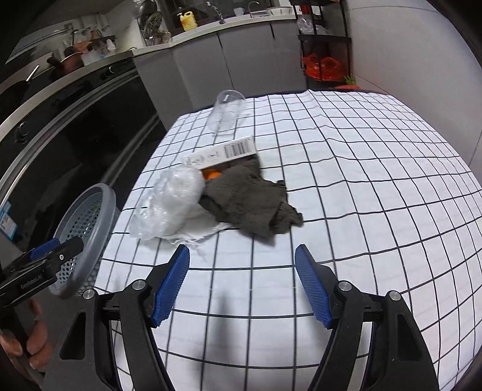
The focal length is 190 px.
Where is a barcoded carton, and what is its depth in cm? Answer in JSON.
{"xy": [228, 151], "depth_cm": 22.9}
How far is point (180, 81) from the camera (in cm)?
107.3
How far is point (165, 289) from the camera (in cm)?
7.5
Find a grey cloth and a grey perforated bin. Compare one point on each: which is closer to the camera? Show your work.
Grey cloth: at (238, 197), depth ≈ 19.8 cm
Grey perforated bin: at (91, 217), depth ≈ 37.2 cm
Comparison: 19.8 < 37.2
Closer to the camera: grey cloth
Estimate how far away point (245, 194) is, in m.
0.204
